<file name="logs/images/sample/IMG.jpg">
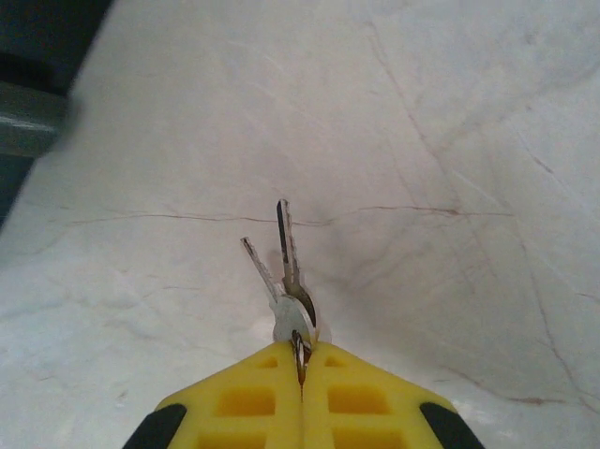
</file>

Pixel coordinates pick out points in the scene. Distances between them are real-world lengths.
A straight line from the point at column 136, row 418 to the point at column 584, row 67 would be 7.8 in long.
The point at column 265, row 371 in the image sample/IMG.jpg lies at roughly 3.0 in from the camera.
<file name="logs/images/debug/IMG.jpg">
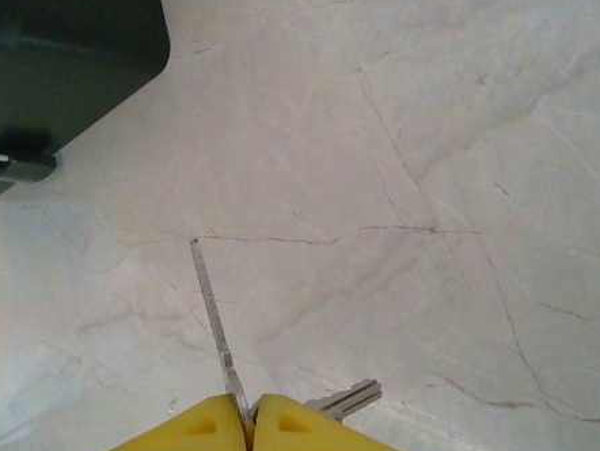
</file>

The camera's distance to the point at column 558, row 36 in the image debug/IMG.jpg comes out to 5.7 in.
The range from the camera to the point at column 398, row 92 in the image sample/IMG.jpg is 4.0 in.
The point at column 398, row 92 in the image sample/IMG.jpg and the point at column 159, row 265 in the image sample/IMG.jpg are 4.2 in apart.
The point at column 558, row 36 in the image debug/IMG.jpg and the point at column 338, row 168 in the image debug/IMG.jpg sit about 2.9 in from each other.
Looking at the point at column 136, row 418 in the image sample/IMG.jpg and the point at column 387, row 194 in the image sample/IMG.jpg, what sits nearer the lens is the point at column 387, row 194 in the image sample/IMG.jpg.
